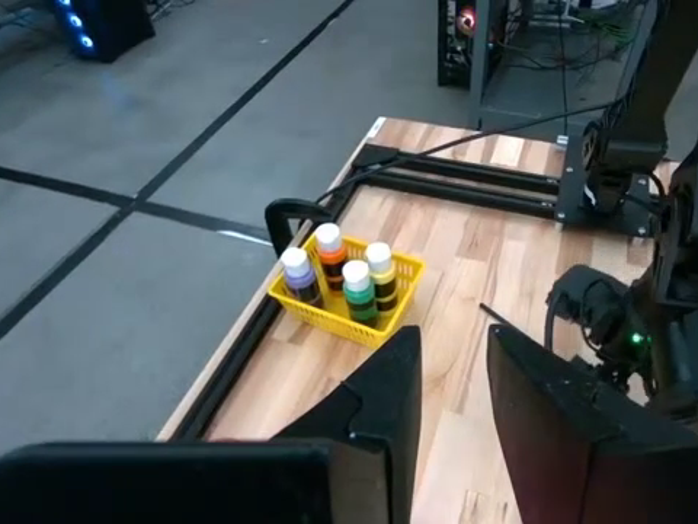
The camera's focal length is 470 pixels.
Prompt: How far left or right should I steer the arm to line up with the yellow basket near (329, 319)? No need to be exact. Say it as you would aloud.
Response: eleven centimetres to the left

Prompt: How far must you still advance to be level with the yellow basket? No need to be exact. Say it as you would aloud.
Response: thirty-seven centimetres

